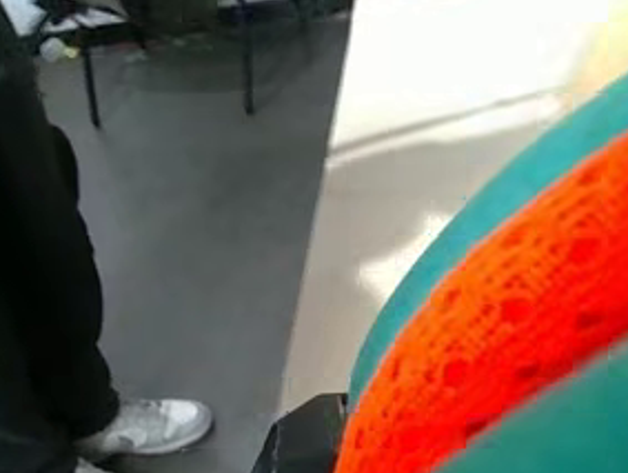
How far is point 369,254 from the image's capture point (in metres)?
0.36

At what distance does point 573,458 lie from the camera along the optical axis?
2.35 inches

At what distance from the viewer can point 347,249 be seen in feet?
1.19

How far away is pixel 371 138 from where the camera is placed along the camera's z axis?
0.45 metres

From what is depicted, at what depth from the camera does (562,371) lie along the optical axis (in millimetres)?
68

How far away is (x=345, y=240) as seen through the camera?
1.217 feet

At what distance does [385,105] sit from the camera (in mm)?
481

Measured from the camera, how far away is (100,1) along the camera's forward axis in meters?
0.37

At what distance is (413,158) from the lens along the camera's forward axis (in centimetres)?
42.3
